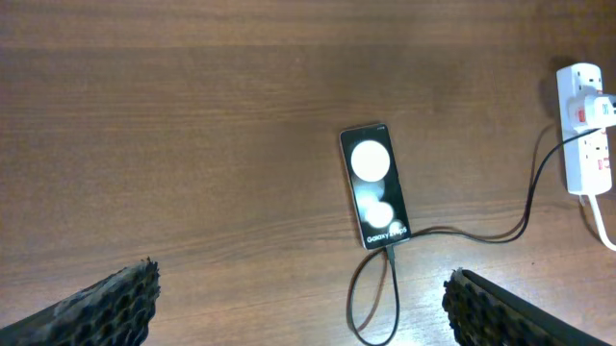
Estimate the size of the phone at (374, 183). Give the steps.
Physical span ≈ 16.5 cm
Endpoints: (362, 127), (388, 244)
Span in the image = sqrt((388 - 362)^2 + (244 - 127)^2) = 120 px
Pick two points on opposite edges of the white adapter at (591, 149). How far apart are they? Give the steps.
Physical span ≈ 27.6 cm
Endpoints: (584, 64), (600, 235)
Span in the image = sqrt((600 - 584)^2 + (235 - 64)^2) = 172 px
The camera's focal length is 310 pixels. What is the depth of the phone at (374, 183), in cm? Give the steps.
Distance = focal length * physical span / span in the image = 310 * 16.5 / 120 = 42.6 cm
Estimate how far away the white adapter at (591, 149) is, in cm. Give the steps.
Distance = focal length * physical span / span in the image = 310 * 27.6 / 172 = 49.7 cm
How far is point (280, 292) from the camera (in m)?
0.41
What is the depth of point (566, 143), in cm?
50.1
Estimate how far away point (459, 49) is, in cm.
47.5
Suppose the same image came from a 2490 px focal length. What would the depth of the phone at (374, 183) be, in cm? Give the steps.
Distance = focal length * physical span / span in the image = 2490 * 16.5 / 120 = 342.4 cm
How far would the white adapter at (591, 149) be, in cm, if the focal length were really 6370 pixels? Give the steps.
Distance = focal length * physical span / span in the image = 6370 * 27.6 / 172 = 1022.2 cm
